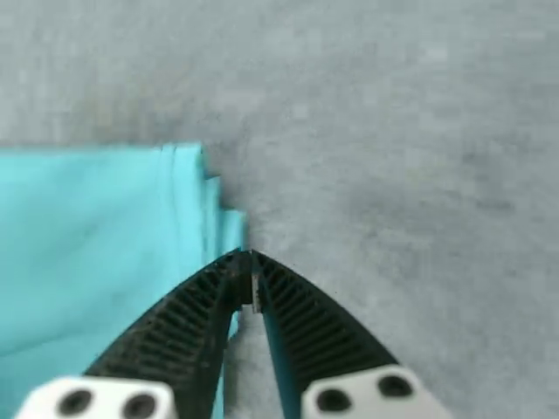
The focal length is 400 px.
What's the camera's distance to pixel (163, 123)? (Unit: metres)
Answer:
Pixel (163, 123) sits 0.200 meters from the camera.
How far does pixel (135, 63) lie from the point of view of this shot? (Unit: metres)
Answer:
From the lens, pixel (135, 63) is about 0.197 meters away.
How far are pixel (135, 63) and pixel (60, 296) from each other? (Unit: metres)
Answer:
Measured point to point, pixel (135, 63) and pixel (60, 296) are 0.120 meters apart.
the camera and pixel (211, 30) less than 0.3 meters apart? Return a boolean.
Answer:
True
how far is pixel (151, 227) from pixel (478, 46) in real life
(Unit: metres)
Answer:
distance from pixel (478, 46) to pixel (151, 227) is roughly 0.192 meters
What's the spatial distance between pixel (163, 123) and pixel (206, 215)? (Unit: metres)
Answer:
A straight line from pixel (163, 123) to pixel (206, 215) would be 0.053 meters long.
